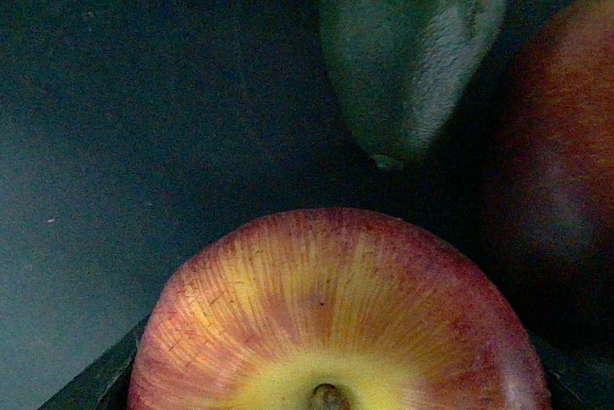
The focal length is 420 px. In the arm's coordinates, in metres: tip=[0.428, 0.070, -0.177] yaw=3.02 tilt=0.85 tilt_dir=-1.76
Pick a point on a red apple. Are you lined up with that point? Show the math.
Red apple: at (330, 344)
Spot straight below the gripper: (325, 328)
Gap right in the image ~ -0.005 m
Gap up in the image ~ -0.006 m
Image right, in the arm's axes = (cos(yaw), sin(yaw)) = (cos(3.02), sin(3.02)) = (-0.993, 0.121)
Image up, in the arm's axes = (-sin(yaw), cos(yaw)) = (-0.121, -0.993)
Move = gap right * image right + gap up * image up = -0.005 * (-0.993, 0.121) + (-0.006) * (-0.121, -0.993) = (0.006, 0.005) m
Goal = tip + move = (0.428, 0.070) + (0.006, 0.005) = (0.434, 0.075) m
Length of the move = sqrt(0.006**2 + 0.005**2) = 0.008 m
Lined up (within 0.02 m)? 0.008 < 0.02, so yes
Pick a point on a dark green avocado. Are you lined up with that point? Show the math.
Dark green avocado: at (409, 58)
Spot straight below the gripper: (325, 328)
Gap right in the image ~ 0.016 m
Gap up in the image ~ 0.059 m
Image right, in the arm's axes = (cos(yaw), sin(yaw)) = (cos(3.02), sin(3.02)) = (-0.993, 0.121)
Image up, in the arm's axes = (-sin(yaw), cos(yaw)) = (-0.121, -0.993)
Move = gap right * image right + gap up * image up = 0.016 * (-0.993, 0.121) + 0.059 * (-0.121, -0.993) = (-0.023, -0.057) m
Goal = tip + move = (0.428, 0.070) + (-0.023, -0.057) = (0.405, 0.013) m
Length of the move = sqrt((-0.023)**2 + (-0.057)**2) = 0.061 m
Lined up (within 0.02 m)? 0.061 >= 0.02, so no
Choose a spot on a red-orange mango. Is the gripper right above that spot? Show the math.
Red-orange mango: at (568, 175)
Spot straight below the gripper: (325, 328)
Gap right in the image ~ 0.050 m
Gap up in the image ~ 0.032 m
Image right, in the arm's axes = (cos(yaw), sin(yaw)) = (cos(3.02), sin(3.02)) = (-0.993, 0.121)
Image up, in the arm's axes = (-sin(yaw), cos(yaw)) = (-0.121, -0.993)
Move = gap right * image right + gap up * image up = 0.050 * (-0.993, 0.121) + 0.032 * (-0.121, -0.993) = (-0.054, -0.026) m
Goal = tip + move = (0.428, 0.070) + (-0.054, -0.026) = (0.374, 0.044) m
Length of the move = sqrt((-0.054)**2 + (-0.026)**2) = 0.060 m
Lined up (within 0.02 m)? 0.060 >= 0.02, so no
